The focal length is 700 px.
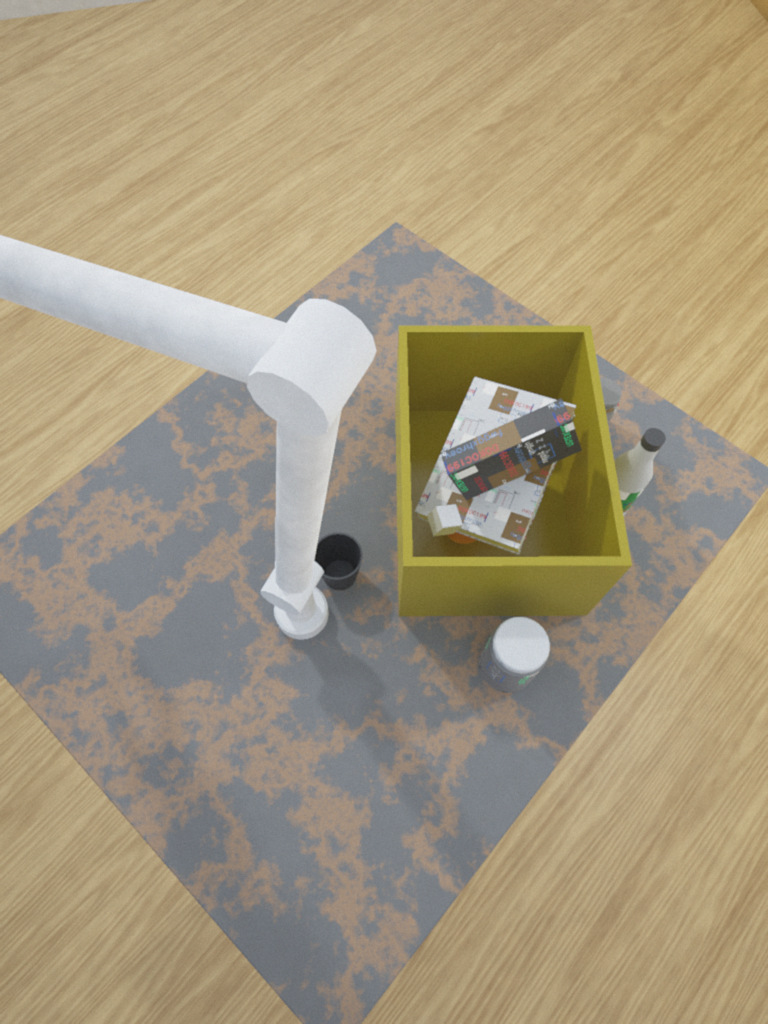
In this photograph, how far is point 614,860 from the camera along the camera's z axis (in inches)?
70.52

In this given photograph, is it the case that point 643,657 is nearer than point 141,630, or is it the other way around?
point 141,630

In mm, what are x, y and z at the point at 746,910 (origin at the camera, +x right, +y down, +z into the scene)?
(906, 996, 1745)

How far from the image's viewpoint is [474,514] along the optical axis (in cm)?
102.2

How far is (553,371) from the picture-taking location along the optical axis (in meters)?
1.172

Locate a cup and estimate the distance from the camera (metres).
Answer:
(339,559), 1.144 metres

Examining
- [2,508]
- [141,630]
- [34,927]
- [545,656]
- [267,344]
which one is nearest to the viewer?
[267,344]

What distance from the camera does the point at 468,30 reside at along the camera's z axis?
3.321m

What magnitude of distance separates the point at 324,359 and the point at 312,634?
697 mm

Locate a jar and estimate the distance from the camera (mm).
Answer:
(514, 654), 949 mm

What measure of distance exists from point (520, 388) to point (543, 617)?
397 mm

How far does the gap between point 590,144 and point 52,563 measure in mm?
2850

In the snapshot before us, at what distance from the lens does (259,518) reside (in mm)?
1182

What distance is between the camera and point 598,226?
2768mm

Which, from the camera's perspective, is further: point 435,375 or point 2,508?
point 2,508

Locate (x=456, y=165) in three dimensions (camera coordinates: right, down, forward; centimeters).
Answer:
(30.3, -144.6, 291.4)

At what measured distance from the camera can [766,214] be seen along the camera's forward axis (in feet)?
9.204

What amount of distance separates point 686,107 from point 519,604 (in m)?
3.021

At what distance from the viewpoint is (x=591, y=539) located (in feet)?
3.436
